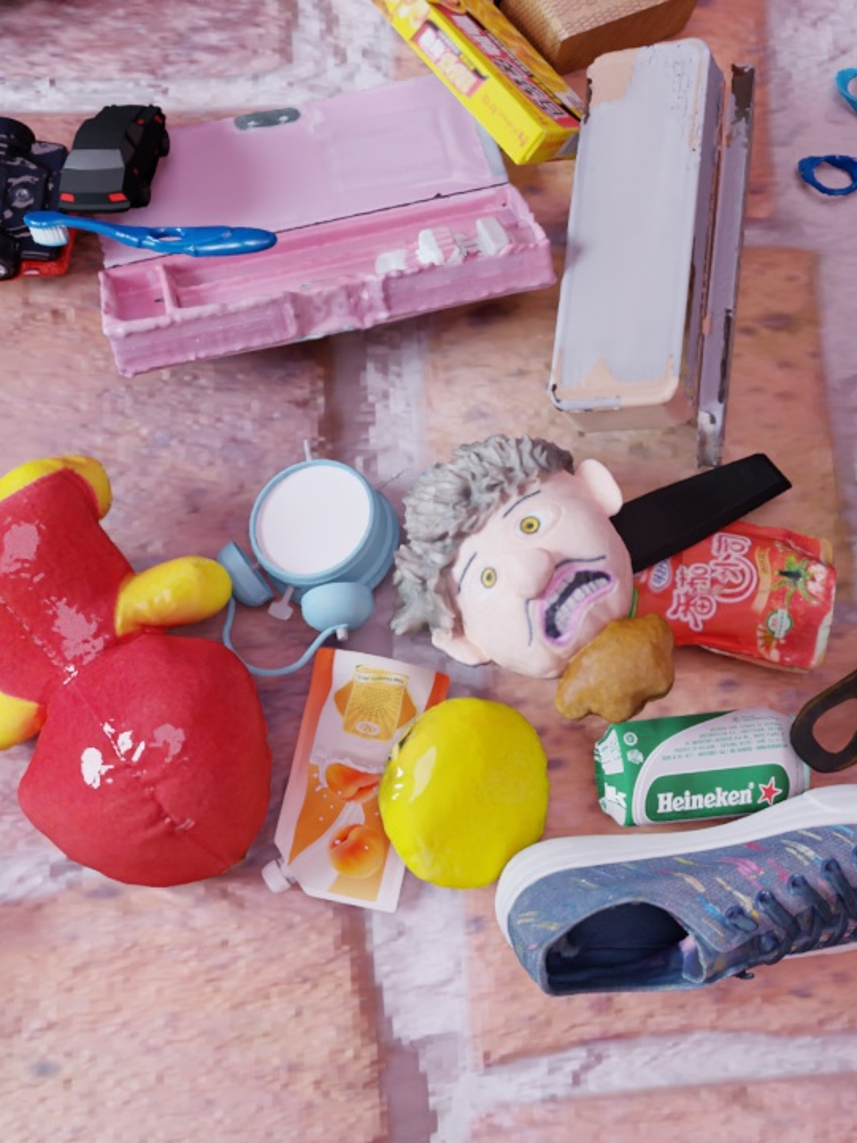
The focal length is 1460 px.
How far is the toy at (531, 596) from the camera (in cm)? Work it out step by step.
Edges: (564, 449), (564, 716)
Actual span ≈ 13.0 cm
Span in the image = 716 − 449 = 267 px
Depth = focal length × actual span / span in the image = 1460 × 13.0 / 267 = 71.1 cm
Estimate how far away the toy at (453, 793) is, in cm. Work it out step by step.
Edges: (464, 697), (464, 889)
Actual span ≈ 9.4 cm
Span in the image = 889 − 697 = 192 px
Depth = focal length × actual span / span in the image = 1460 × 9.4 / 192 = 71.5 cm
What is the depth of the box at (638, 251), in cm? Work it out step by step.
Edges: (673, 40), (637, 427)
Actual span ≈ 20.7 cm
Span in the image = √((673 − 637)² + (427 − 40)²) = 389 px
Depth = focal length × actual span / span in the image = 1460 × 20.7 / 389 = 77.7 cm
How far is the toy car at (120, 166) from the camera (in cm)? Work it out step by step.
Edges: (68, 154), (168, 154)
Actual span ≈ 5.3 cm
Span in the image = 168 − 68 = 100 px
Depth = focal length × actual span / span in the image = 1460 × 5.3 / 100 = 77.4 cm
